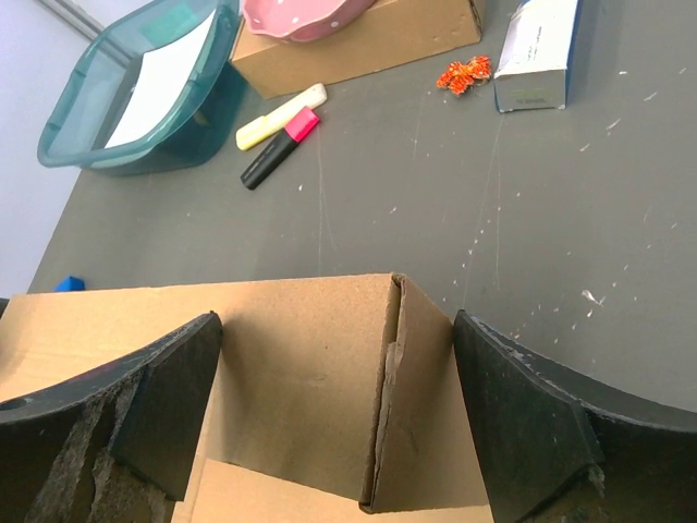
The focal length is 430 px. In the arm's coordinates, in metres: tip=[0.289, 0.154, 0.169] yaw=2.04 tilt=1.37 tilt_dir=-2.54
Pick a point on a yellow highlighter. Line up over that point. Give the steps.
Yellow highlighter: at (269, 124)
Going straight down, the gripper lands at: (337, 323)
Gap right in the picture ≈ -0.178 m
Gap up in the picture ≈ 0.294 m
Picture right, in the arm's axes = (cos(yaw), sin(yaw)) = (cos(2.04), sin(2.04)) = (-0.452, 0.892)
Picture up, in the arm's axes = (-sin(yaw), cos(yaw)) = (-0.892, -0.452)
Move = gap right × picture right + gap up × picture up = -0.178 × (-0.452, 0.892) + 0.294 × (-0.892, -0.452) = (-0.182, -0.292) m
Target = tip + move = (0.289, 0.154) + (-0.182, -0.292) = (0.107, -0.138) m
Distance to move = √((-0.182)² + (-0.292)²) = 0.344 m
Lined up already (within 0.02 m)? 0.344 ≥ 0.02, so no
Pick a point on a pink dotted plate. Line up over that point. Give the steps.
Pink dotted plate: at (298, 21)
Going straight down, the gripper lands at: (337, 323)
Gap right in the picture ≈ -0.096 m
Gap up in the picture ≈ 0.335 m
Picture right, in the arm's axes = (cos(yaw), sin(yaw)) = (cos(2.04), sin(2.04)) = (-0.452, 0.892)
Picture up, in the arm's axes = (-sin(yaw), cos(yaw)) = (-0.892, -0.452)
Move = gap right × picture right + gap up × picture up = -0.096 × (-0.452, 0.892) + 0.335 × (-0.892, -0.452) = (-0.255, -0.237) m
Target = tip + move = (0.289, 0.154) + (-0.255, -0.237) = (0.034, -0.083) m
Distance to move = √((-0.255)² + (-0.237)²) = 0.348 m
Lined up already (within 0.02 m)? 0.348 ≥ 0.02, so no
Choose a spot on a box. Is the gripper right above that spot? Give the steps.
Box: at (398, 32)
Going straight down, the gripper lands at: (337, 323)
Gap right in the picture ≈ -0.013 m (measured in the arm's xy plane; from this camera angle, the point appears right of the landing spot)
Gap up in the picture ≈ 0.305 m
Picture right, in the arm's axes = (cos(yaw), sin(yaw)) = (cos(2.04), sin(2.04)) = (-0.452, 0.892)
Picture up, in the arm's axes = (-sin(yaw), cos(yaw)) = (-0.892, -0.452)
Move = gap right × picture right + gap up × picture up = -0.013 × (-0.452, 0.892) + 0.305 × (-0.892, -0.452) = (-0.266, -0.149) m
Target = tip + move = (0.289, 0.154) + (-0.266, -0.149) = (0.023, 0.005) m
Distance to move = √((-0.266)² + (-0.149)²) = 0.305 m
Lined up (within 0.02 m)? 0.305 ≥ 0.02, so no
